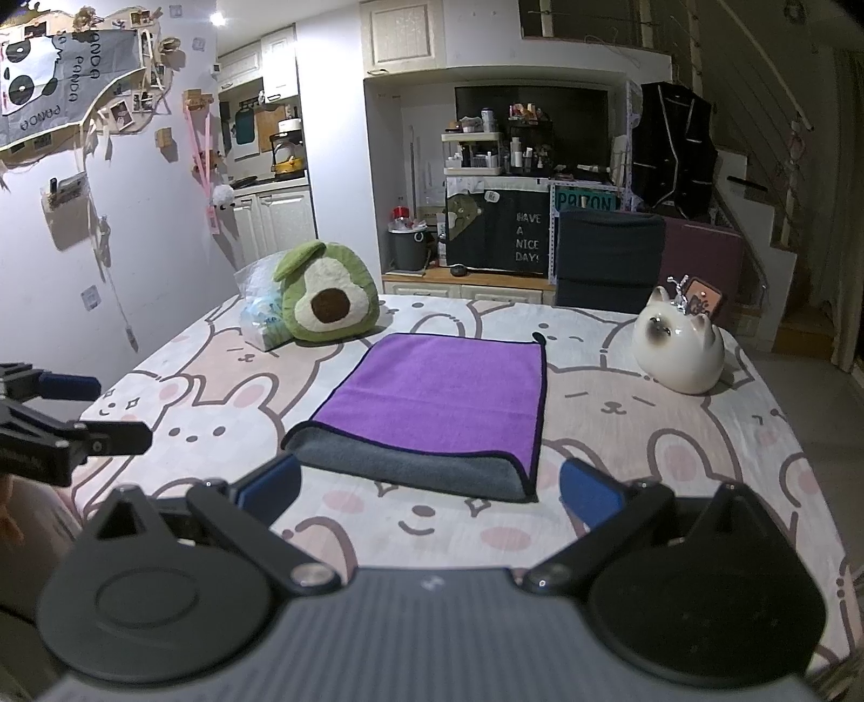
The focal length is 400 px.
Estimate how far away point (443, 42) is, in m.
1.618
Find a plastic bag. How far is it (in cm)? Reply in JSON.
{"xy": [262, 328], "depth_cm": 69.0}
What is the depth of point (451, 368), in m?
0.624
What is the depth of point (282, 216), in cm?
250.4
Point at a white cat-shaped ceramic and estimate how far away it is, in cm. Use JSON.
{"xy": [679, 349], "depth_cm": 50.8}
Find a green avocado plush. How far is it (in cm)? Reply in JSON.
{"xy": [328, 288], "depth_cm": 69.4}
